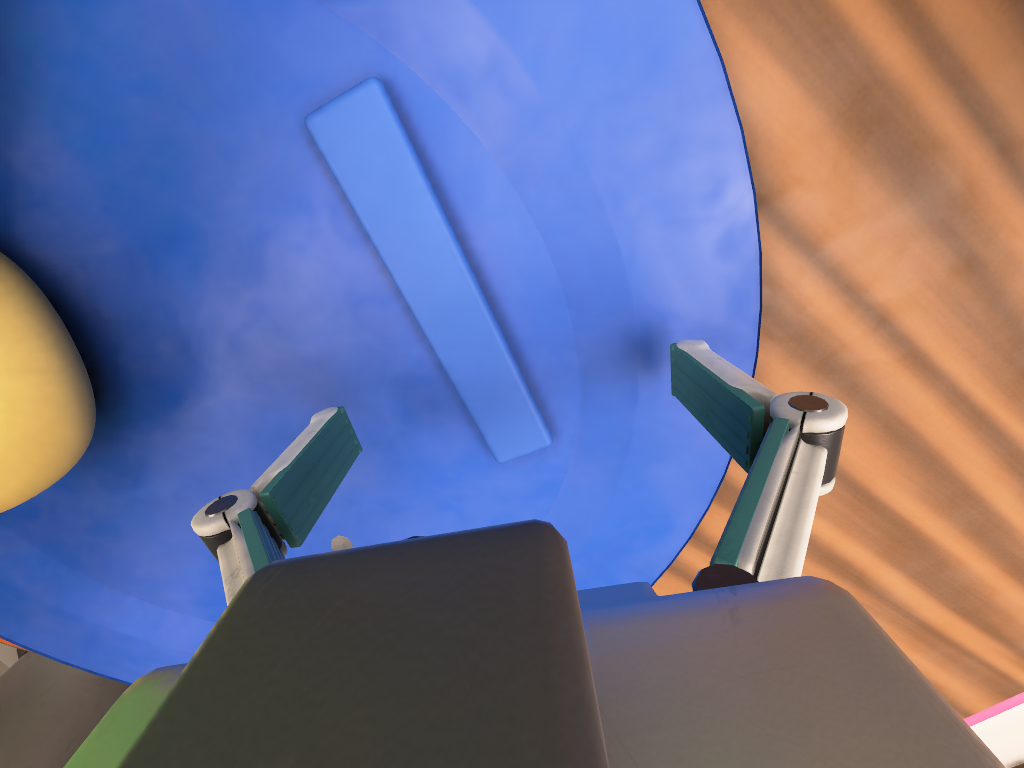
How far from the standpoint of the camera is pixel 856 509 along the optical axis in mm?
245

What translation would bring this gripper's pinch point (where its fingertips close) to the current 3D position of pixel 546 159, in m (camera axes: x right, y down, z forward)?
(0.016, -0.096, -0.020)

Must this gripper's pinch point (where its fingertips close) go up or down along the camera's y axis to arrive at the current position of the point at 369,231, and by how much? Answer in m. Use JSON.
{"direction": "up", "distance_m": 0.071}

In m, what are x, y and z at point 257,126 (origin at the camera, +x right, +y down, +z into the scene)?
(-0.102, -0.103, 0.154)

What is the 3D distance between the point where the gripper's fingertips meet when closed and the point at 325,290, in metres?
0.100

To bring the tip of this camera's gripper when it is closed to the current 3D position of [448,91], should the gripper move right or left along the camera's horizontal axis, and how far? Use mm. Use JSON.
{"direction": "left", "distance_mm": 22}

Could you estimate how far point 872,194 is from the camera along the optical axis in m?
0.168

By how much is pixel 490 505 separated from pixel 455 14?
0.228 meters

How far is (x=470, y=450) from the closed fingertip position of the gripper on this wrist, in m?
0.061

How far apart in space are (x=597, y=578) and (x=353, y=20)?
0.988ft

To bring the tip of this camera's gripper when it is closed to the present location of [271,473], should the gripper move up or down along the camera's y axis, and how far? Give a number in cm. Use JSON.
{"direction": "down", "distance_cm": 2.3}

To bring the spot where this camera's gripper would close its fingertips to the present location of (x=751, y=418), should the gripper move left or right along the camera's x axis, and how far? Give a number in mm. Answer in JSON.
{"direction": "right", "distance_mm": 71}

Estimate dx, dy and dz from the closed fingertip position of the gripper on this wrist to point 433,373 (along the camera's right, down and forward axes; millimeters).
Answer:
(-39, -12, 27)

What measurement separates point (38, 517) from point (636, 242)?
1.267 feet

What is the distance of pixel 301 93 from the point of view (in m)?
0.149

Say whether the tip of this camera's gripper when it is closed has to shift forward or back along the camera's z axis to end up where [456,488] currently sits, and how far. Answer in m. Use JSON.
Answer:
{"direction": "forward", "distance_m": 0.059}

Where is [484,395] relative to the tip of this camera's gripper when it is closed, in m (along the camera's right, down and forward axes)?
(-0.012, -0.001, 0.023)

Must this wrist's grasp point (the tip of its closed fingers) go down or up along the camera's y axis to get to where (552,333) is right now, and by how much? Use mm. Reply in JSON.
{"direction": "up", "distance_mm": 32}

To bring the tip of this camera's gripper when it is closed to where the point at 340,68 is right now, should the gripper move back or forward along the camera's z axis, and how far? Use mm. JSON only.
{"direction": "back", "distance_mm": 27}

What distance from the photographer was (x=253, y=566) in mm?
93
